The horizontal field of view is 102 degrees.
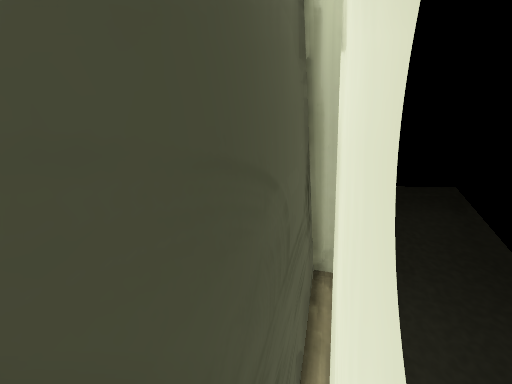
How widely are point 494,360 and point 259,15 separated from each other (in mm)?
1993

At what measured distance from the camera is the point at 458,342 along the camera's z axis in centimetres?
125.5

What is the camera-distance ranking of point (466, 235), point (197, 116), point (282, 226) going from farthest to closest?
point (466, 235)
point (282, 226)
point (197, 116)

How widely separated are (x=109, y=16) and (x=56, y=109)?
83mm

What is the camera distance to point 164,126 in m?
0.20

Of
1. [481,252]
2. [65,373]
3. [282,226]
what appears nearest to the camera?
[65,373]

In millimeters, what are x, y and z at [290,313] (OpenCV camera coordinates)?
(141, 496, 853)

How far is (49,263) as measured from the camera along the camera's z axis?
0.12 metres

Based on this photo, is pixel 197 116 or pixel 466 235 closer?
pixel 197 116

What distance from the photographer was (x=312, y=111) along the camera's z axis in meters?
1.15

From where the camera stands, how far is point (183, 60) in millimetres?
222

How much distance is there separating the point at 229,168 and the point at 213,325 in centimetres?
22.8

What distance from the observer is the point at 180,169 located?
0.22m

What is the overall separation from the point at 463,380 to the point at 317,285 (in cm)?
87.9

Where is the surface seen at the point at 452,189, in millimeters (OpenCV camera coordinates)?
(2321, -30, 2467)

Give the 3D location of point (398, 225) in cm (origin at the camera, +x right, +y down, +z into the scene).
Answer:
(145.1, 34.1, 212.6)

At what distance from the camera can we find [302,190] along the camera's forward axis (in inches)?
41.74

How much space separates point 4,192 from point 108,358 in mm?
136

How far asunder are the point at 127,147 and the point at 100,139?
0.067 feet

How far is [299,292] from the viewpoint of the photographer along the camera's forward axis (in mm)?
1072

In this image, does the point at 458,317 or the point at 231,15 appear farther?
the point at 458,317

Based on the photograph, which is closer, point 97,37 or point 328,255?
point 97,37

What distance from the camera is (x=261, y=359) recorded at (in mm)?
509
